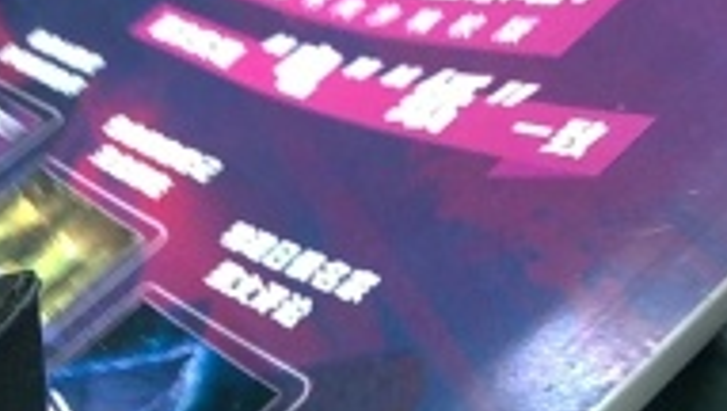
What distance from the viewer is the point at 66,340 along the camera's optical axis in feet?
0.35

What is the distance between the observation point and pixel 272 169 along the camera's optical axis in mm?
119

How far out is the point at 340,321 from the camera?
0.300 feet

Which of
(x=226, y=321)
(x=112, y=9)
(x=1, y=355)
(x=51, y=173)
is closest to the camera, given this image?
(x=1, y=355)

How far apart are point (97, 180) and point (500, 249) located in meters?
0.07

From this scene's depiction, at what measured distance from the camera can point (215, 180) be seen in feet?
0.40

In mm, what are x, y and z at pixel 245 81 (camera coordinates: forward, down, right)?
(142, -21, -20)

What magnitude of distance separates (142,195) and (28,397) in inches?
1.99

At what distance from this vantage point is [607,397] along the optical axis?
78 mm

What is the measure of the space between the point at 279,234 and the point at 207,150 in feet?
0.10

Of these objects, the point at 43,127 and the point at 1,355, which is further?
the point at 43,127

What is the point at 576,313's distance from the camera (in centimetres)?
8.3

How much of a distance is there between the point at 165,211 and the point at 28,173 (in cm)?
4.0

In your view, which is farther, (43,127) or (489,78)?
(43,127)

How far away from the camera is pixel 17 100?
0.541 ft

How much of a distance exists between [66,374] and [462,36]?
0.238ft

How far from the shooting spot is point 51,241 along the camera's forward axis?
0.13m

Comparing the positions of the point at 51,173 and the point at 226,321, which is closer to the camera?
the point at 226,321

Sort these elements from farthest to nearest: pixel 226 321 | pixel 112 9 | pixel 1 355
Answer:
pixel 112 9 → pixel 226 321 → pixel 1 355

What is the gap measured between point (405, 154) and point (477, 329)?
0.03m

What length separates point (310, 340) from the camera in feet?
0.30

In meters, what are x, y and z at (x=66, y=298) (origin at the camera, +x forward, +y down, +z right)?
(0.114, 0.013, -0.043)

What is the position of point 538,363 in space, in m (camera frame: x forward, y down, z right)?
(0.081, 0.015, 0.017)
